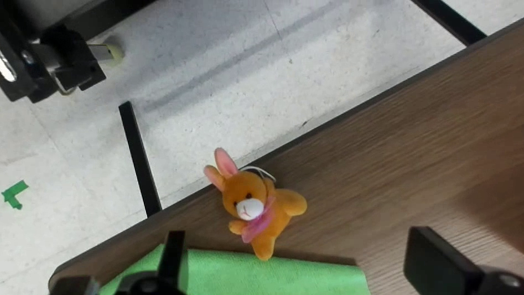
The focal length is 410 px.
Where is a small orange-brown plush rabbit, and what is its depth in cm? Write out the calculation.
Position in the image: (263, 205)
Edge pixels: (204, 169), (283, 229)
Apparent span = √((283 − 204)² + (229 − 169)²) = 99 px
Physical span ≈ 8.7 cm
Distance from the camera = focal length × physical span ÷ apparent span = 410 × 8.7 ÷ 99 = 36.0 cm
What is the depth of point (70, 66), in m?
0.300
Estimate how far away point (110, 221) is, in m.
1.165
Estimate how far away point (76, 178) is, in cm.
111.3
